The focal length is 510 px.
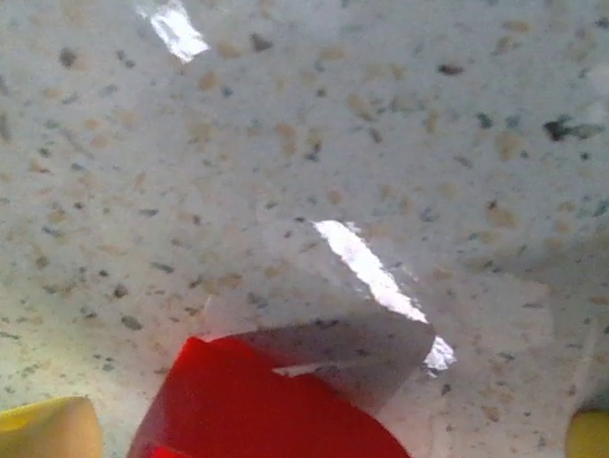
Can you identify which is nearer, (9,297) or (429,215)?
(429,215)

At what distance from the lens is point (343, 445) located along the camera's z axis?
78 mm

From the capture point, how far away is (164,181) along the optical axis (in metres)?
0.076

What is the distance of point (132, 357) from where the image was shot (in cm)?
9.9

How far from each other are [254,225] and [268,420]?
2.9 cm

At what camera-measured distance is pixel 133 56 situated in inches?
2.64

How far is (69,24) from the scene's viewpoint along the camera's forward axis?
0.066 meters

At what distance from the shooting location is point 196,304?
0.288 ft

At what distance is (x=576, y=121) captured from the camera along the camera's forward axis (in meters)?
0.060

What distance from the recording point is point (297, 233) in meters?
0.076

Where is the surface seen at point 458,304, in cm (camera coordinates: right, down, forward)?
(2.4, 1.2, 7.7)

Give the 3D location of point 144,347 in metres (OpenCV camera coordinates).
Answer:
(-0.030, 0.022, 0.097)

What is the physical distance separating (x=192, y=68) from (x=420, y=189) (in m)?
0.034

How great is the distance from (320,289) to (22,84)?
0.052m

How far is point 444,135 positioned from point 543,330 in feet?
0.118

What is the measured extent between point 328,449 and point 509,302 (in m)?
0.035

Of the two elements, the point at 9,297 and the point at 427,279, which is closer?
the point at 427,279

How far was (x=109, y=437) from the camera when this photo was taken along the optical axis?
0.115 metres

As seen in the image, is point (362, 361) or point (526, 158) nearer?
point (526, 158)

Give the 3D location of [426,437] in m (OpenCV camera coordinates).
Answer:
(0.023, 0.040, 0.095)

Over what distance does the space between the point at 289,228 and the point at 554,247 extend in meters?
0.038
